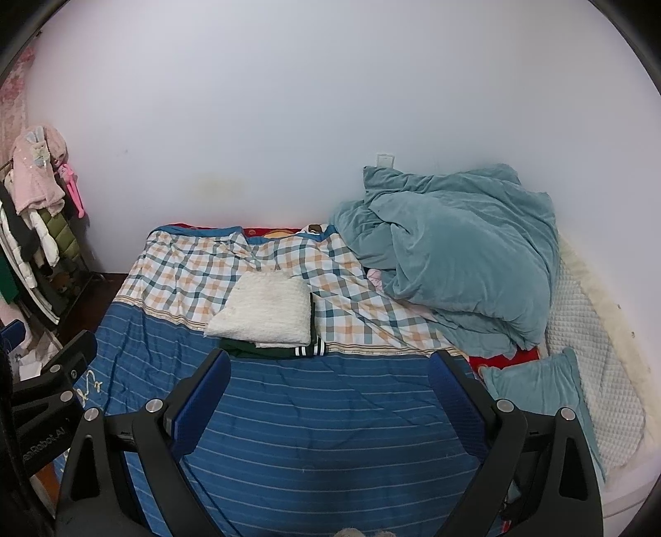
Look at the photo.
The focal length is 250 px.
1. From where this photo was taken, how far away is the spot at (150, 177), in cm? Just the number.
114.5
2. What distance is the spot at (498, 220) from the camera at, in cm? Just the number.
102.2
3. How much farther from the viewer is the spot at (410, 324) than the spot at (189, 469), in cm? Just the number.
57.0
